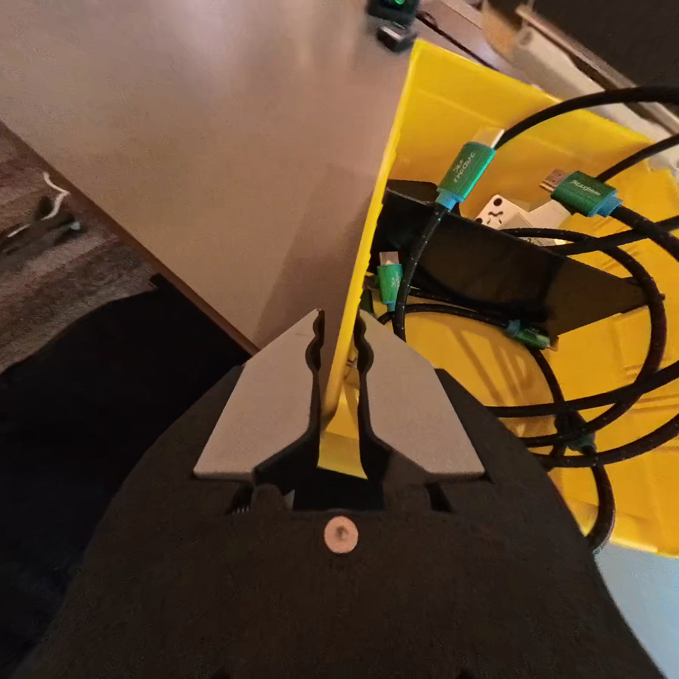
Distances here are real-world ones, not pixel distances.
The distance from the point at (109, 307) to the point at (368, 500) is 15.6 in.
Measured in 3D, the distance from the point at (515, 428) to the point at (587, 75) is 13.8 in.
The depth of the point at (254, 345) is 7.9 in.
Of the point at (171, 673) and the point at (515, 428), the one farther from the camera is the point at (515, 428).
The distance from the point at (100, 23) to the point at (171, 673) is 19.7 in.
The z-distance from the camera to the point at (100, 23) is 11.5 in.
The range from the camera to the point at (368, 500) is 7.4 in.
